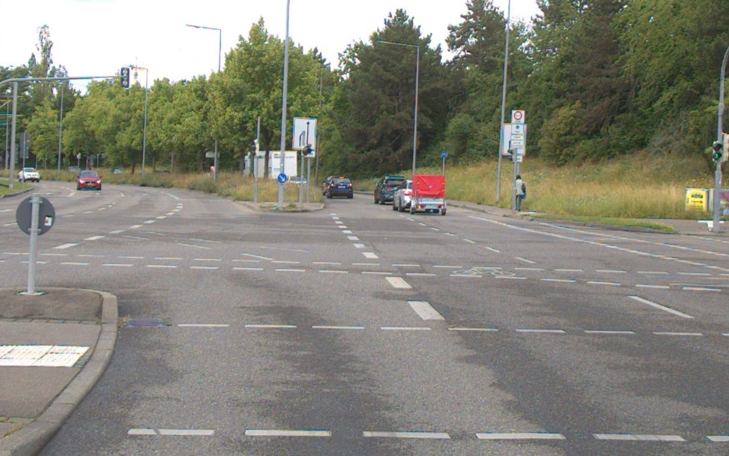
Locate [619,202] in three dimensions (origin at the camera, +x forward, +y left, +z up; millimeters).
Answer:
(41031, -10249, 992)

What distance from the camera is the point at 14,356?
8018 mm

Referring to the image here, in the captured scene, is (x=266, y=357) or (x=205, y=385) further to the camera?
(x=266, y=357)

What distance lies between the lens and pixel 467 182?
221ft

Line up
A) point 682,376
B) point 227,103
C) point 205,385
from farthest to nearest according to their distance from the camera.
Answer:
point 227,103
point 682,376
point 205,385

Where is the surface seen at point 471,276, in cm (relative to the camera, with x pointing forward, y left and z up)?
(1576, -164, -70)

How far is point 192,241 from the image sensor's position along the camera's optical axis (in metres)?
23.2

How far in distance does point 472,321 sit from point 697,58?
4897cm

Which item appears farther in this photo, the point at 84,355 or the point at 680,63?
the point at 680,63

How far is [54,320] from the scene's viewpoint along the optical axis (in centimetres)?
1001

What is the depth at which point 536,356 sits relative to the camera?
8727 mm

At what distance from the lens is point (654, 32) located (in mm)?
61523

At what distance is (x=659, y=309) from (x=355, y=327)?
4037 millimetres

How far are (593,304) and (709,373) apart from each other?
4.25m

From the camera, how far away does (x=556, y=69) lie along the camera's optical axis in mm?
77486

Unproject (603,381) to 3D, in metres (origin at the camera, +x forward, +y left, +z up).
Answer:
(7.78, -1.80, -1.10)

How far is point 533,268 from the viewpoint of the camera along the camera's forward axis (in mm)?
17625

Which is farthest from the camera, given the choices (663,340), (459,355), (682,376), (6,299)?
(6,299)

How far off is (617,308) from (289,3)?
1279 inches

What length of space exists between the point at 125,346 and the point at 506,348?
335 centimetres

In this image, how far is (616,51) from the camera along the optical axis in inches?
2823

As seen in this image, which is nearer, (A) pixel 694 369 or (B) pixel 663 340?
(A) pixel 694 369

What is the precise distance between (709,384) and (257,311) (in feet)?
16.6
